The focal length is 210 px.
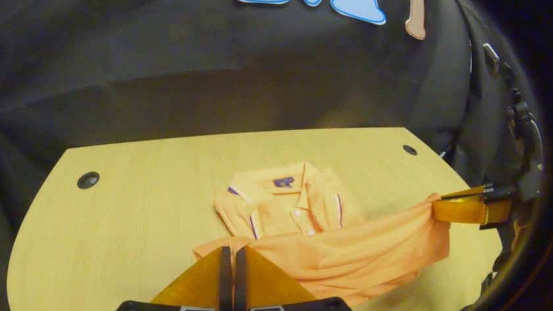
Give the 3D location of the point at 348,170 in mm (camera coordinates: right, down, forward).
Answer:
(176, 40, 487)

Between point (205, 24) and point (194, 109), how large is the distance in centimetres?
23.6

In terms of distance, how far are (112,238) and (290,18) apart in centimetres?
62.1

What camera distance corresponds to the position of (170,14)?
31.3cm

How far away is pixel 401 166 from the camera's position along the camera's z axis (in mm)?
542

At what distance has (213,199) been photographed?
35.4 cm

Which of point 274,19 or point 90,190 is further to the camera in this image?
point 274,19

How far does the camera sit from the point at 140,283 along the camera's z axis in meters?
0.185

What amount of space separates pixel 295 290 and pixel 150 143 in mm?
518

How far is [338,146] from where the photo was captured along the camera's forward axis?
1.856 ft

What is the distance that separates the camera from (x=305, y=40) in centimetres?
43.3

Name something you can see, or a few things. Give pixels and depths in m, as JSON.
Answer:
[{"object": "pale wooden table", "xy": [127, 227], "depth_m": 0.257}, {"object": "black cloth wall", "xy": [205, 82], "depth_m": 0.432}, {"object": "orange polo shirt", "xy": [297, 211], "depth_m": 0.348}]

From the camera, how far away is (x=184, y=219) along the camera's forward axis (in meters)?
0.303

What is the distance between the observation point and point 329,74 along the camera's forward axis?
516mm

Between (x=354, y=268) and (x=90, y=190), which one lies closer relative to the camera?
(x=354, y=268)

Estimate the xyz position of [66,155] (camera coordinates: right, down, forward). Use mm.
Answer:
(-559, -4, 351)

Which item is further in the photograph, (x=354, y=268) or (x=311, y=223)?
(x=311, y=223)

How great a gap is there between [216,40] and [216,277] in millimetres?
476
